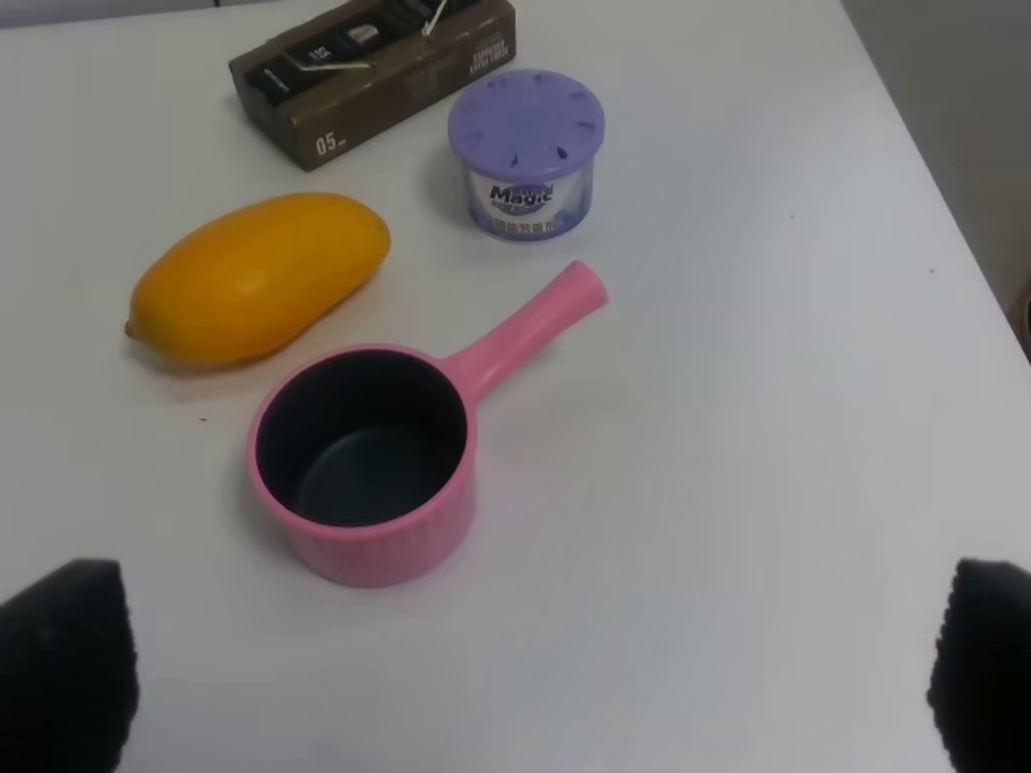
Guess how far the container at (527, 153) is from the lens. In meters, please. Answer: 0.455 m
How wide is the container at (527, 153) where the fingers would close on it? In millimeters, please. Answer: 66 mm
